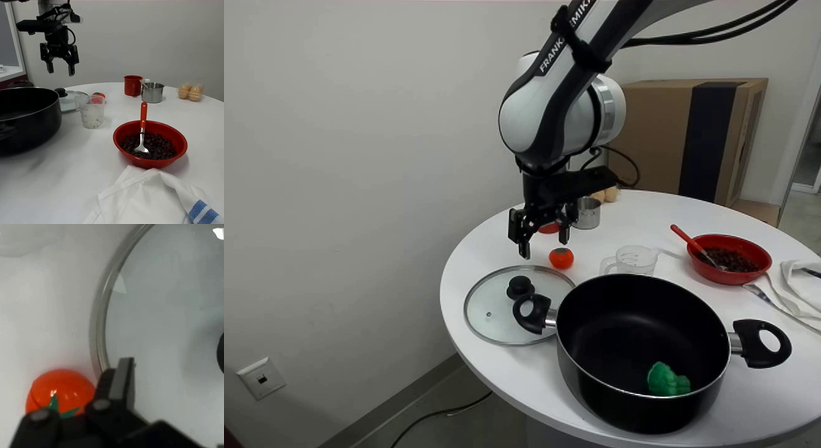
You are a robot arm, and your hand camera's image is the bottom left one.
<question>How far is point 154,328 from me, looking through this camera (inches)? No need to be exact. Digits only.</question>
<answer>12</answer>
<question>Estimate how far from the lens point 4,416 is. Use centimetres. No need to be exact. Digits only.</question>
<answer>34</answer>
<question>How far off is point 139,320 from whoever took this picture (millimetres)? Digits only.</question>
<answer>295</answer>
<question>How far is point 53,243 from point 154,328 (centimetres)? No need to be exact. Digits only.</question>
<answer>11</answer>
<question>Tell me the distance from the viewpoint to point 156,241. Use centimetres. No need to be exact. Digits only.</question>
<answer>27</answer>
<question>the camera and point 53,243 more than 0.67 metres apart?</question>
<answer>No</answer>
